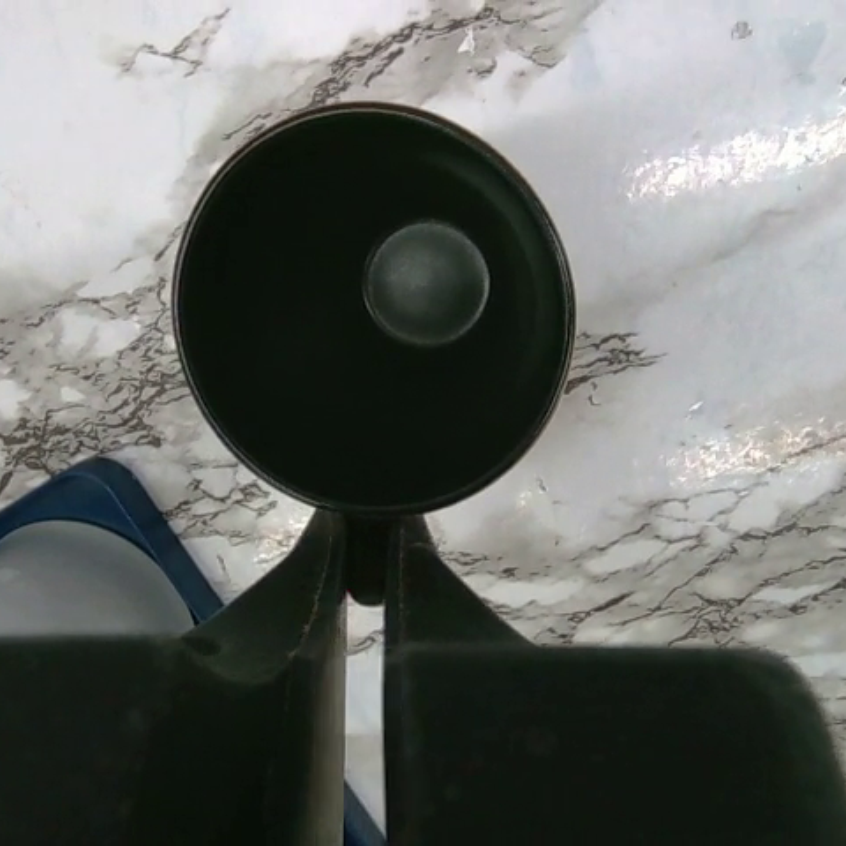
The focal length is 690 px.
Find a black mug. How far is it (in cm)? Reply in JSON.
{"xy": [374, 309], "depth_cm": 17.0}
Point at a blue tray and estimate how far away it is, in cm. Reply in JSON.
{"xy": [92, 508], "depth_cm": 22.9}
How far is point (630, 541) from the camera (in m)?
0.207
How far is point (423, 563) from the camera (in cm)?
10.5
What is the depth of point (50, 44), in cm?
19.1
